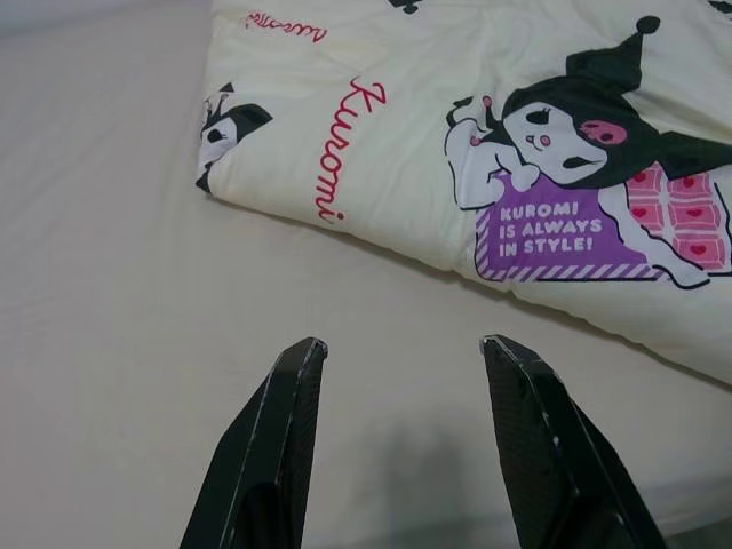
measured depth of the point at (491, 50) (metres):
0.45
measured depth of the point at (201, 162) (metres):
0.51
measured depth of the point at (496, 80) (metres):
0.43
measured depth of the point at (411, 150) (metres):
0.41
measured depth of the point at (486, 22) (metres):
0.49
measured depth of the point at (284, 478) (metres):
0.07
